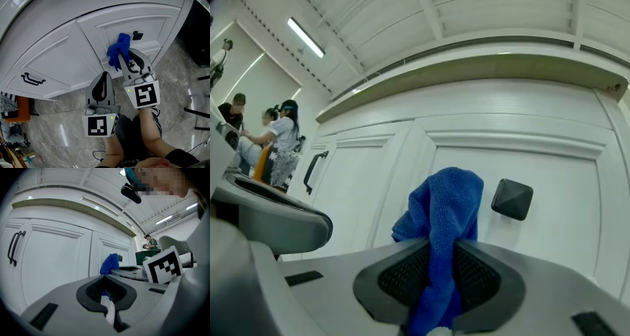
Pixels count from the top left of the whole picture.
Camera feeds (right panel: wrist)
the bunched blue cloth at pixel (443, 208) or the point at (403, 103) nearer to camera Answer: The bunched blue cloth at pixel (443, 208)
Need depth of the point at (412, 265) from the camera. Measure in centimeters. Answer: 7 centimetres
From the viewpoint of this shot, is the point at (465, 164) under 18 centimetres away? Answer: Yes
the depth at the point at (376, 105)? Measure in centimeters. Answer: 30 centimetres
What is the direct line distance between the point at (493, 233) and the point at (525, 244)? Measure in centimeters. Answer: 3 centimetres
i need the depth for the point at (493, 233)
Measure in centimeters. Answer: 10 centimetres
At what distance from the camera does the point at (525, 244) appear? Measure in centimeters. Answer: 8 centimetres
